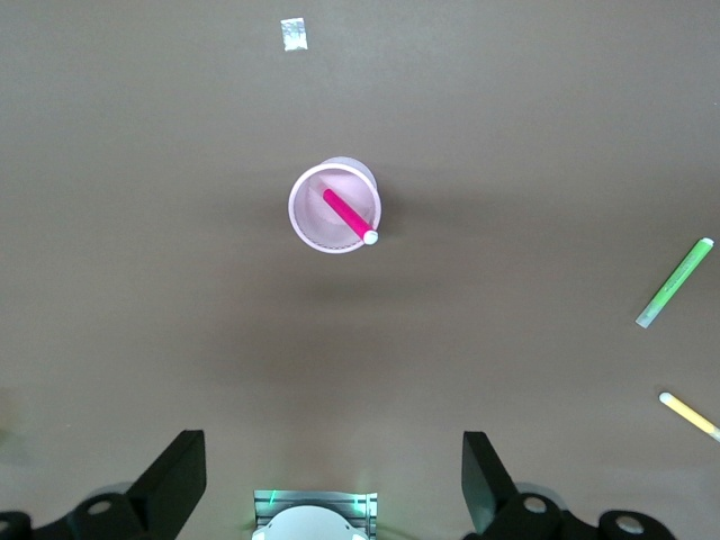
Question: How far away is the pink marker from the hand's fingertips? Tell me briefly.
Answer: Distance from the claw tips to the pink marker is estimated at 11.7 inches.

